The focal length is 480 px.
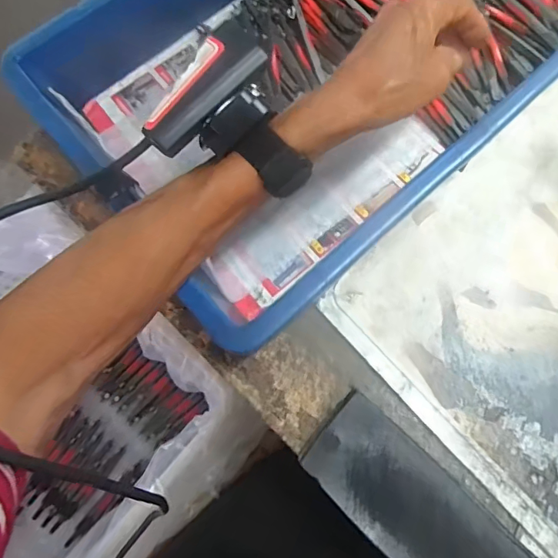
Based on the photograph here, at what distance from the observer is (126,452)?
686 millimetres

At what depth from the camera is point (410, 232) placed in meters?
0.358

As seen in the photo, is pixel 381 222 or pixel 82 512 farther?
pixel 82 512

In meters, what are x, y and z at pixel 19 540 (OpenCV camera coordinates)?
(-0.322, 0.324, 0.695)

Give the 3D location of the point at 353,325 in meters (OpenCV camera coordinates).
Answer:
(0.055, 0.032, 0.347)

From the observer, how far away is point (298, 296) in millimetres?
288

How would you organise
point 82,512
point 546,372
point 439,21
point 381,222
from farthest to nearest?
point 82,512, point 546,372, point 381,222, point 439,21

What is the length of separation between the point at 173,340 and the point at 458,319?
278 millimetres

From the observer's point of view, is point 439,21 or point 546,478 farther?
point 546,478

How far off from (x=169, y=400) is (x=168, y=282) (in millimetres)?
484

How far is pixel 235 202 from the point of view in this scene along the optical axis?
24.2 cm

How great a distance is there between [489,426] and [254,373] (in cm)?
16.5

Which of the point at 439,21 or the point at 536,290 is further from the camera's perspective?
the point at 536,290

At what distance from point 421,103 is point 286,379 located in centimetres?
20.8

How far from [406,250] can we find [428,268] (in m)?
0.021

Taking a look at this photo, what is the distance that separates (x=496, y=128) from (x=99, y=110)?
32.5cm

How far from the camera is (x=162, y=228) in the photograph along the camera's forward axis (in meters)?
0.229

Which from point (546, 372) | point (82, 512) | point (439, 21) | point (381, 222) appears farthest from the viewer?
point (82, 512)

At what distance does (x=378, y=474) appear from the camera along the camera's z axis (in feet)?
1.032

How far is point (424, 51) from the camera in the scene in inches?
9.28

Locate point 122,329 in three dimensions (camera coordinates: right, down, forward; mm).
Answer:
(-73, 22, 242)

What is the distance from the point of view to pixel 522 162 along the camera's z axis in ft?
1.176

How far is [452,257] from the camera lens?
1.146 feet
